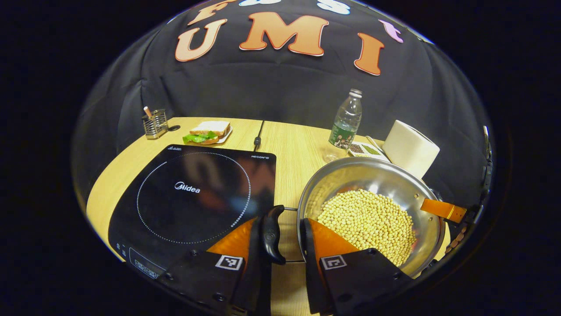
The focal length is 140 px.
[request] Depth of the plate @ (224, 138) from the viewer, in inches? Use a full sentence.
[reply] Looking through the camera, the plate @ (224, 138) is about 16.1 in away.
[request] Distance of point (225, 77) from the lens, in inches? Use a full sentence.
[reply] The z-distance from the camera to point (225, 77) is 18.2 in.
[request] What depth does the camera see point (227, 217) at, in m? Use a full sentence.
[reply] In this image, the depth of point (227, 217) is roughly 0.164 m.
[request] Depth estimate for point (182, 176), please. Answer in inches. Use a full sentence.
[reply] The estimated depth of point (182, 176) from the camera is 8.1 in.
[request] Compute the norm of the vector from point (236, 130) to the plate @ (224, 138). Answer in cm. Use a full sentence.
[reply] A string stretched from point (236, 130) to the plate @ (224, 138) would measure 8.6 cm.
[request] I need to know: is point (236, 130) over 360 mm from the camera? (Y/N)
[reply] Y
